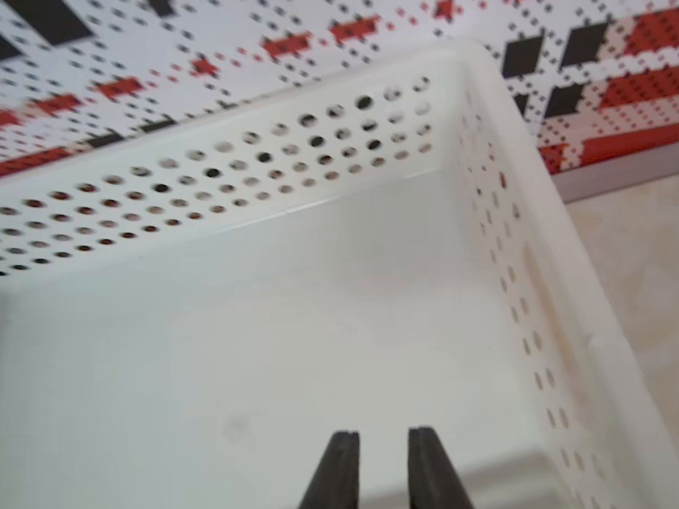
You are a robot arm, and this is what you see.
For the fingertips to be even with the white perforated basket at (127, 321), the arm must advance 13.1 cm.
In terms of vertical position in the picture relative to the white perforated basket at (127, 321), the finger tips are further down.
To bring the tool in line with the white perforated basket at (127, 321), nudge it left.
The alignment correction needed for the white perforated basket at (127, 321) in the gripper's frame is 16.1 cm left and 5.7 cm down.
